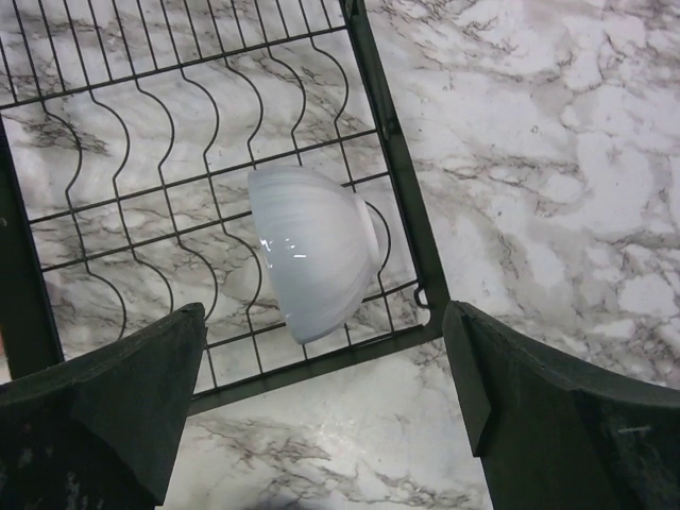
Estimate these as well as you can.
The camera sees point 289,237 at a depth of 0.224m.
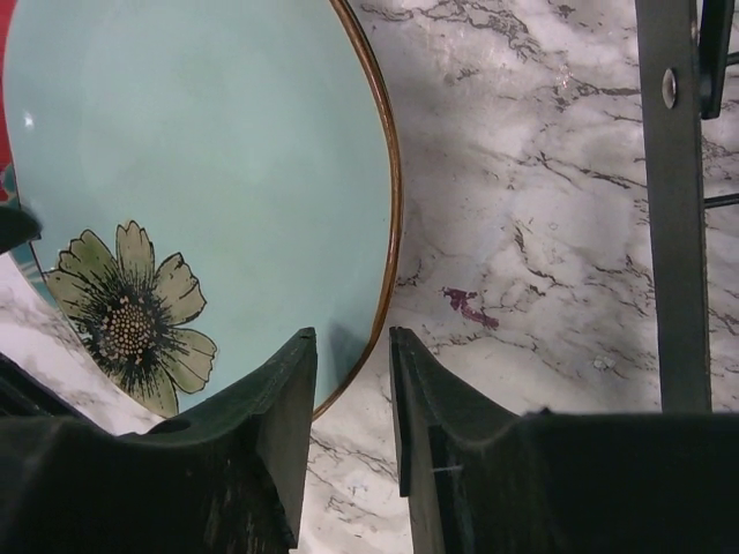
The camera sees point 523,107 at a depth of 0.160m.
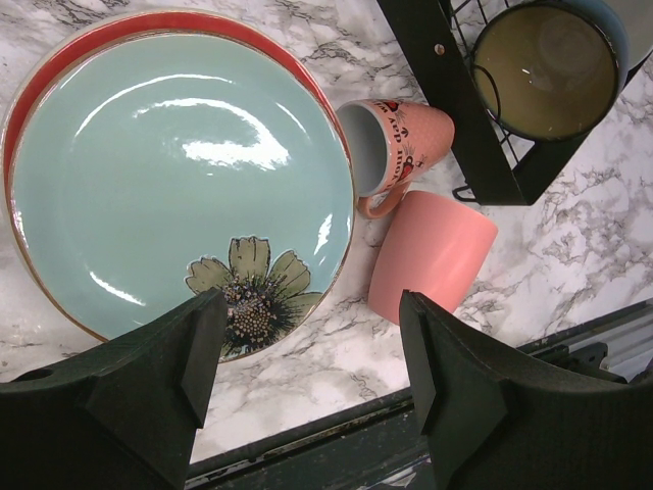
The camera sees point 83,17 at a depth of 0.231m.
